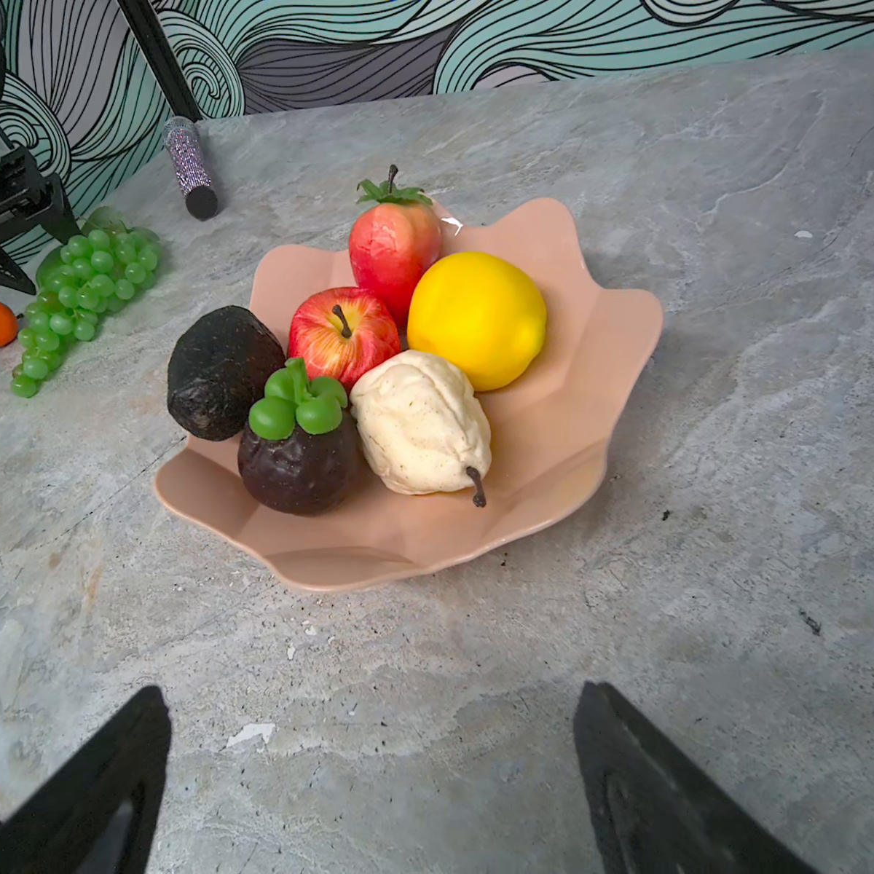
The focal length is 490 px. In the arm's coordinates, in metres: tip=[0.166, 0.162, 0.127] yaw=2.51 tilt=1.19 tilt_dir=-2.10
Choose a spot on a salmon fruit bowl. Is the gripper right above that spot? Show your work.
Salmon fruit bowl: at (597, 379)
Spot straight below the gripper: (452, 795)
Gap right in the image ≈ 0.090 m
Gap up in the image ≈ 0.139 m
Image right, in the arm's axes = (cos(yaw), sin(yaw)) = (cos(2.51), sin(2.51)) = (-0.807, 0.590)
Image up, in the arm's axes = (-sin(yaw), cos(yaw)) = (-0.590, -0.807)
Move = gap right × image right + gap up × image up = 0.090 × (-0.807, 0.590) + 0.139 × (-0.590, -0.807) = (-0.155, -0.059) m
Goal = tip + move = (0.166, 0.162) + (-0.155, -0.059) = (0.011, 0.103) m
Length of the move = √((-0.155)² + (-0.059)²) = 0.166 m
Lined up (within 0.02 m)? 0.166 ≥ 0.02, so no
